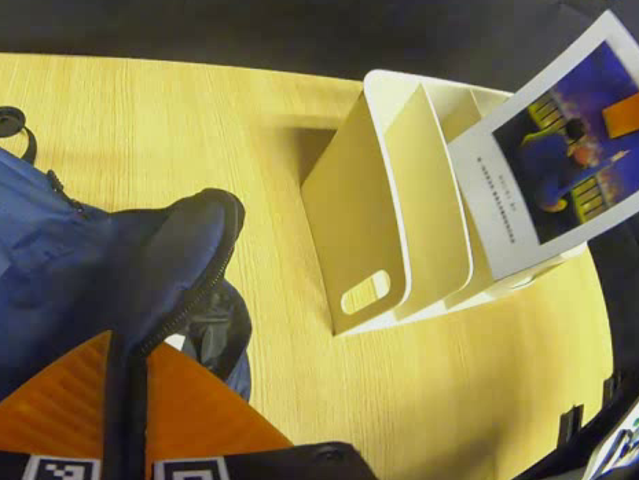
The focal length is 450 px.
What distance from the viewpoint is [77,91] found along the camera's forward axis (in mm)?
480

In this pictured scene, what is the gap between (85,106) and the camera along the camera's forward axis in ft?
1.56

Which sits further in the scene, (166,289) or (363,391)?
(363,391)

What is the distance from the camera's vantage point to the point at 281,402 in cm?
42.9

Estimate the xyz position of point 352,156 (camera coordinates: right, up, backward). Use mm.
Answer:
(37, 96, -463)

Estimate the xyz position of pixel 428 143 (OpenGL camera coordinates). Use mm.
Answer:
(130, 112, -487)

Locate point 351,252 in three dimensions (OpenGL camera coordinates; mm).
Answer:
(34, -15, -471)

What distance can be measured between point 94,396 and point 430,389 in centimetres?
49.9

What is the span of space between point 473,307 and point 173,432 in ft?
1.91

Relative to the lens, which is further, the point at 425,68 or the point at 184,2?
the point at 425,68

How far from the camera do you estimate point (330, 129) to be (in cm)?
64.3

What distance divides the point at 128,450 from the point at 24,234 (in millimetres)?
282

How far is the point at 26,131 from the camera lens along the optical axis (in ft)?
1.38

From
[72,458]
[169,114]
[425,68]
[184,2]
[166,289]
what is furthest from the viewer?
[425,68]

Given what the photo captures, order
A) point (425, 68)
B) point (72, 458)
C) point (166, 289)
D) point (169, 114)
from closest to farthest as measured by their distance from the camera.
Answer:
point (72, 458) < point (166, 289) < point (169, 114) < point (425, 68)

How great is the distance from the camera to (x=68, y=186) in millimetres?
425

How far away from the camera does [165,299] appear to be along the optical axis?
0.454ft

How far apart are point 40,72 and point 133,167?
222 millimetres

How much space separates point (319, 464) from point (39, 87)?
589 millimetres

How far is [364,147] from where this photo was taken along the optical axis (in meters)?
0.44

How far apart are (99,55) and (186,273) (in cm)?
53.1

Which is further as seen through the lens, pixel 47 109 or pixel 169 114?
pixel 169 114

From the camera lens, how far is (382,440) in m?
0.46
